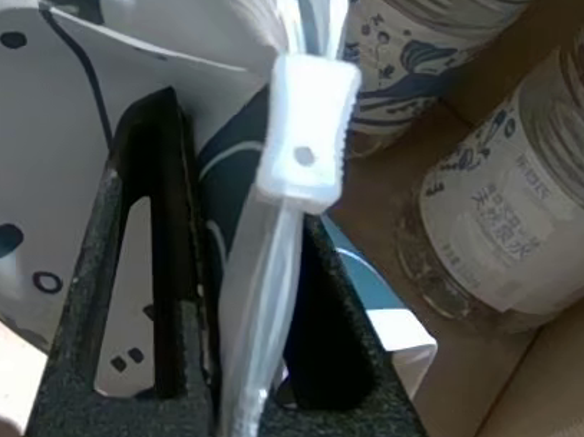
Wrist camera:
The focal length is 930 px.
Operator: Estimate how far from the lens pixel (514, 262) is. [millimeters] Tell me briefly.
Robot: The range from the camera to pixel (514, 262) is 330 mm.
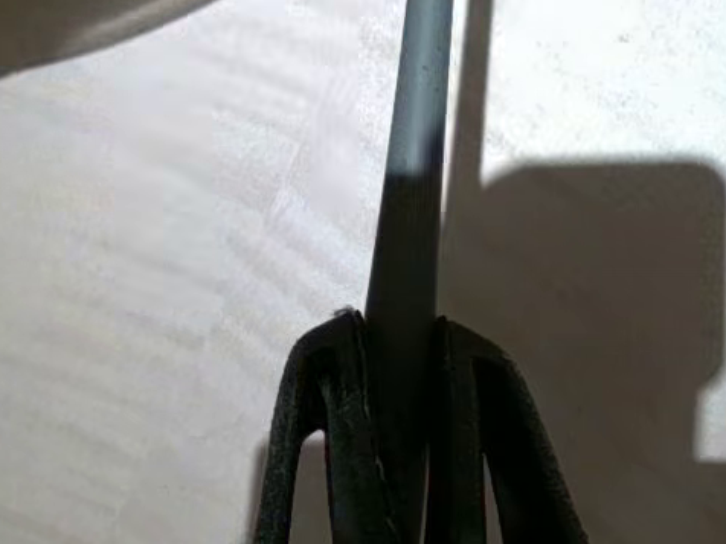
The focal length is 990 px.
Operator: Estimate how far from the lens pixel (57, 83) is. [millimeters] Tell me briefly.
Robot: The range from the camera to pixel (57, 83) is 221 mm.
